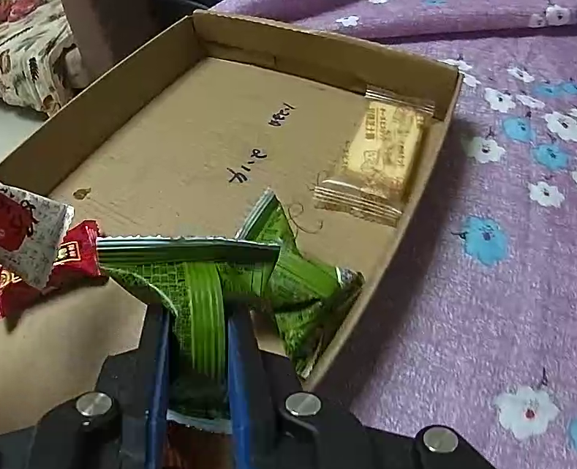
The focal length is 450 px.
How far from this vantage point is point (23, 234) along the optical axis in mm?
164

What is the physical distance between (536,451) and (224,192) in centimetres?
19.5

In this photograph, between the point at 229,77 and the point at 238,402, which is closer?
the point at 238,402

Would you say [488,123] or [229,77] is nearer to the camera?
[488,123]

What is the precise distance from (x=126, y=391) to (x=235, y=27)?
0.910 feet

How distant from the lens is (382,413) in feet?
0.537

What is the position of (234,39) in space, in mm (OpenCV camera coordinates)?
(-35, -141, 303)

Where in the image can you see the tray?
(444, 116)

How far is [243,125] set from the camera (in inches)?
10.63

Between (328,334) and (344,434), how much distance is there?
99mm

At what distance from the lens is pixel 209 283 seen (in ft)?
0.391

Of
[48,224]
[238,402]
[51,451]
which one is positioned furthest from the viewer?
[48,224]

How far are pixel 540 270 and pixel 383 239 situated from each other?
0.265 feet

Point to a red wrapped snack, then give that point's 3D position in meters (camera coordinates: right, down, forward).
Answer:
[76,258], at (-0.102, 0.013, 0.200)

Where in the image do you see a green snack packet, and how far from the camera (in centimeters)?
(200,292), 11.7 centimeters

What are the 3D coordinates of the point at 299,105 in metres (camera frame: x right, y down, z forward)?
(0.008, -0.080, 0.276)

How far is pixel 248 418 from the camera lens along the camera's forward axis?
8.1cm

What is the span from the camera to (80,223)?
0.214 metres

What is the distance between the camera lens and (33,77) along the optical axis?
4.638ft

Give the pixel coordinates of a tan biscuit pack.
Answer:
[382, 153]

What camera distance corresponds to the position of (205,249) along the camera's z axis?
125 mm
